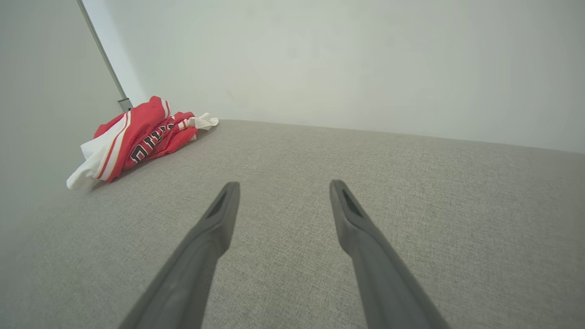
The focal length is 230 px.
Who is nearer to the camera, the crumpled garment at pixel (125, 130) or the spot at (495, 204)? spot at (495, 204)
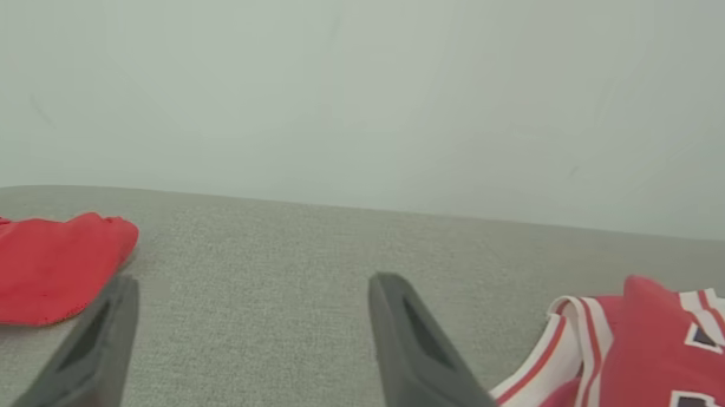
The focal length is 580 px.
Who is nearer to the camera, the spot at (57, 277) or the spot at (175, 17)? spot at (57, 277)
